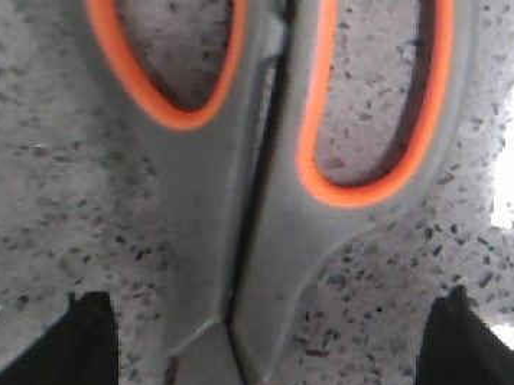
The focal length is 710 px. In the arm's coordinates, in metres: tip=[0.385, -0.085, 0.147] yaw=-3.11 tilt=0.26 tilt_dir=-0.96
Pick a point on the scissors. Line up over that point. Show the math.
Scissors: at (257, 222)
Spot straight below the gripper: (283, 301)
Error right in the image ≈ -0.006 m
Error up in the image ≈ 0.014 m
Image right, in the arm's axes = (cos(yaw), sin(yaw)) = (cos(-3.11), sin(-3.11)) = (-1.000, -0.032)
Image up, in the arm's axes = (-sin(yaw), cos(yaw)) = (0.032, -1.000)
Move = error right × image right + error up × image up = -0.006 × (-1.000, -0.032) + 0.014 × (0.032, -1.000) = (0.006, -0.014) m
New position = tip + move = (0.385, -0.085) + (0.006, -0.014) = (0.391, -0.099) m
Length of the move = √(0.006² + (-0.014)²) = 0.015 m
Already lined up (within 0.02 m)? 0.015 < 0.02, so yes
